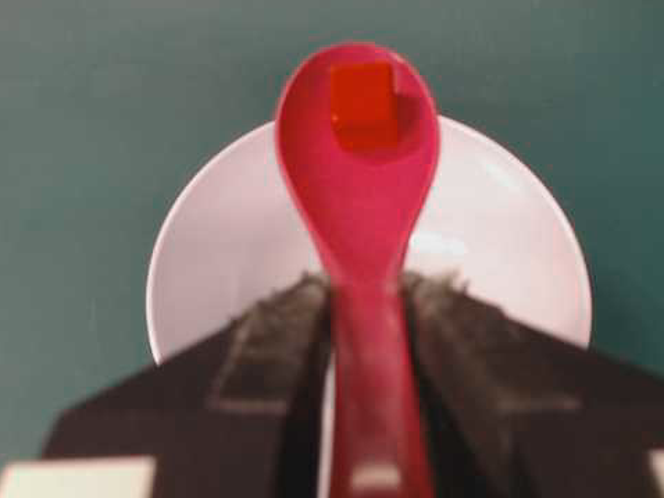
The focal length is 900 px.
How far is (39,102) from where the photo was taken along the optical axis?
42.5 centimetres

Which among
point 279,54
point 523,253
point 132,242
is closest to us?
point 523,253

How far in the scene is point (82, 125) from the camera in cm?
42.0

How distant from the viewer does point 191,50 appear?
440 mm

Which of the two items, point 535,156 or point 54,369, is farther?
point 535,156

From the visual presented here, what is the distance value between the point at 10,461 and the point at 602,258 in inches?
10.16

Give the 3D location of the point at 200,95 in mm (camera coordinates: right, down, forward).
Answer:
(-62, -73, 429)

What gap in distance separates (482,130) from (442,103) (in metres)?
0.023

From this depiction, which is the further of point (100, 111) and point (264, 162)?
point (100, 111)

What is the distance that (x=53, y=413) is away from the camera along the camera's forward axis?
35.8 centimetres

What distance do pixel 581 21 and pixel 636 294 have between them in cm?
14.9

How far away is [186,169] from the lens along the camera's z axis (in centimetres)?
41.0

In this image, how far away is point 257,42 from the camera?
44.4cm

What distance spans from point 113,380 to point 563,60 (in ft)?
0.851

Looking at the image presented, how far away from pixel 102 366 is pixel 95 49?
16.4cm

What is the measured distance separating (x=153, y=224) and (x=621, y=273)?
20.4 cm

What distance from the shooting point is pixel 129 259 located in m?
0.388

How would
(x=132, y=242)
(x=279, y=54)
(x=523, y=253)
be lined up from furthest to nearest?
(x=279, y=54) > (x=132, y=242) > (x=523, y=253)

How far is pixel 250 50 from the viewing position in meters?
0.441

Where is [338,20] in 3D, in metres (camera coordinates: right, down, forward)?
(0.003, -0.113, 0.450)

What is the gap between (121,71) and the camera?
1.424 ft

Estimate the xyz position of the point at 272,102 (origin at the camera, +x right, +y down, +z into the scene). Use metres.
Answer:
(-0.028, -0.069, 0.426)
